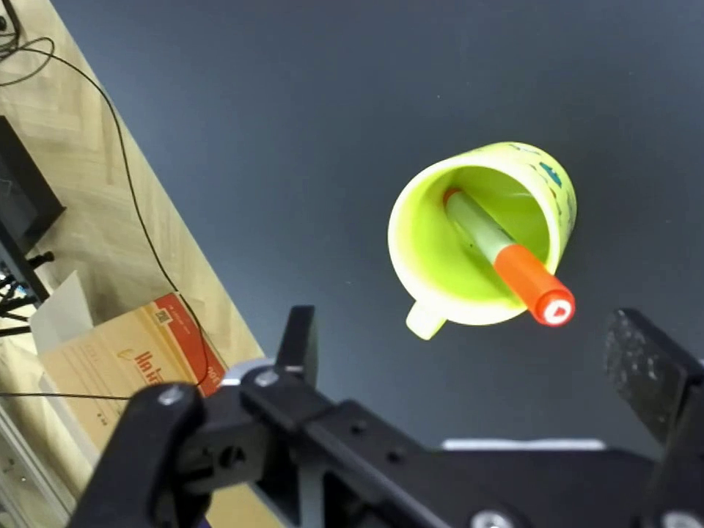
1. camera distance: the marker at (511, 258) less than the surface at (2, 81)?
yes
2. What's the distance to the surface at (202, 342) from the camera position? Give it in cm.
151.7 centimeters
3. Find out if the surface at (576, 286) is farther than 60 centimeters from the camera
no
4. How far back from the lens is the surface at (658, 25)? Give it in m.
0.282 meters
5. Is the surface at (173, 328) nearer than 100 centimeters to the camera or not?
no
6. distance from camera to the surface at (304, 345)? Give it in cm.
13.2 centimeters
